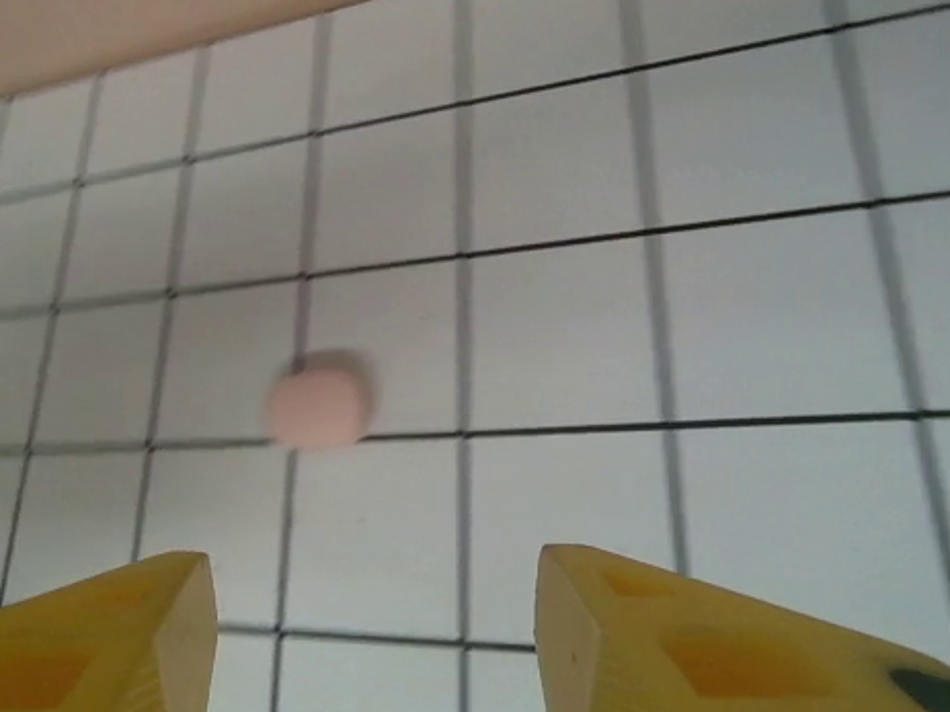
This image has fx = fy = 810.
### Which is narrower when measured in real life, the pink earbud or one of the tiles?
pink earbud

### Taking the tiles as the fixed target, in which direction, right or left, must the pink earbud travel within the frame?
right

### Down or up: in the picture, where is the tiles compared with the pink earbud?
up

